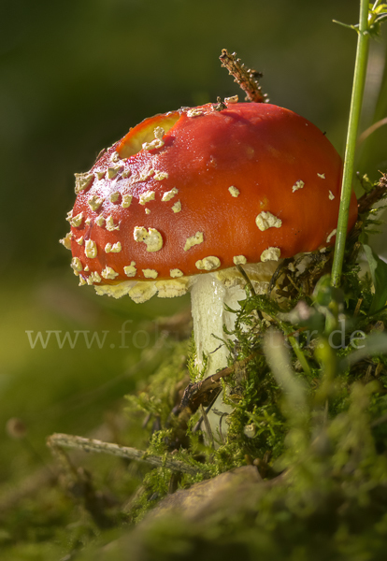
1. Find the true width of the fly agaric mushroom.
7.2 cm
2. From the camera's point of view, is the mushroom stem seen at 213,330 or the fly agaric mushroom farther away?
the mushroom stem
